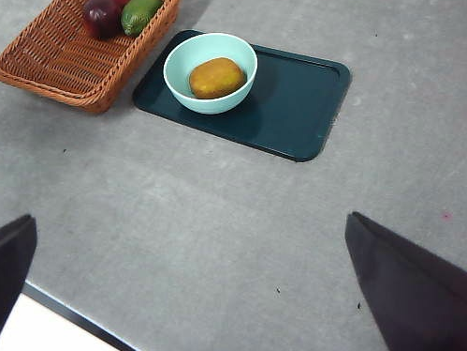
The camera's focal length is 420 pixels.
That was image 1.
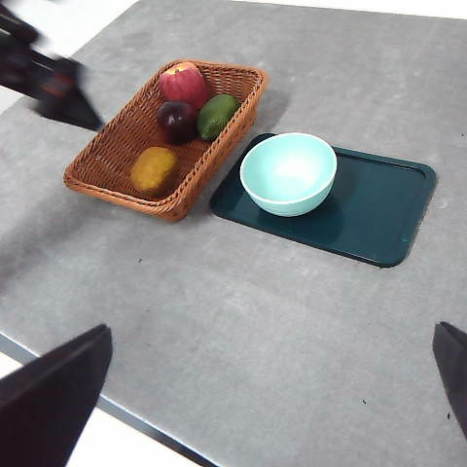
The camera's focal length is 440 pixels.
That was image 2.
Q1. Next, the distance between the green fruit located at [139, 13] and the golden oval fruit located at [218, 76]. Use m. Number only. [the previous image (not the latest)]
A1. 0.175

